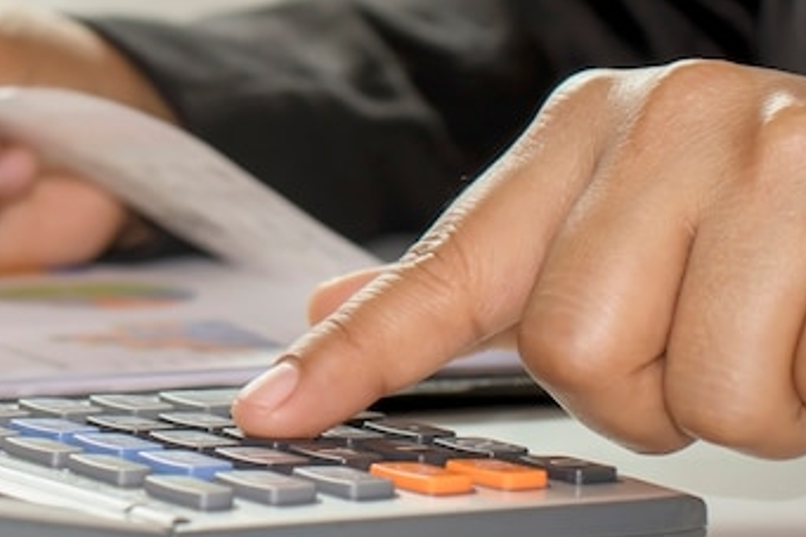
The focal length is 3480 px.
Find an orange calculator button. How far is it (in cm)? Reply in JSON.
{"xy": [424, 479], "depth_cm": 56.1}
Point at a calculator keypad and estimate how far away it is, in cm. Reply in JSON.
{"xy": [232, 460], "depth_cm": 56.7}
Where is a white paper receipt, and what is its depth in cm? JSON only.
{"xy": [15, 112], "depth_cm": 82.9}
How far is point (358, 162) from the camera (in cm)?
97.4
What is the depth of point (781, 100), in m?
0.59
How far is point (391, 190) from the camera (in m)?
0.97
